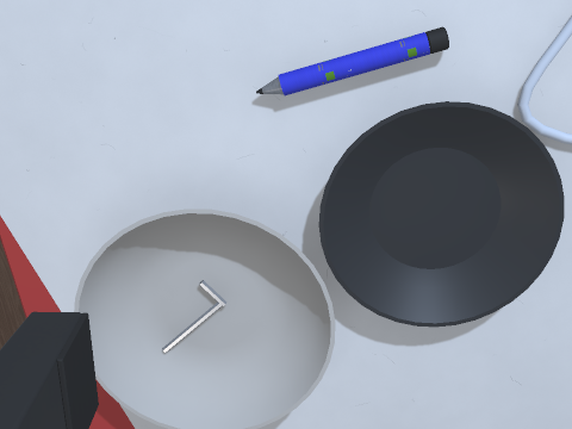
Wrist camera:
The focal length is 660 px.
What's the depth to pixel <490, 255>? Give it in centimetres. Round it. 44
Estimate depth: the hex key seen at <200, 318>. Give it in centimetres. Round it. 46
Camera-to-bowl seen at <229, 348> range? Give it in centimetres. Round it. 48
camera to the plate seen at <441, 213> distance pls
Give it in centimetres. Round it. 44
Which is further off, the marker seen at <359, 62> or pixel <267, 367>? pixel <267, 367>
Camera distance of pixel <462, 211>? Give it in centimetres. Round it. 43
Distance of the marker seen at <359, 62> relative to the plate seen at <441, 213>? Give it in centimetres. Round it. 12
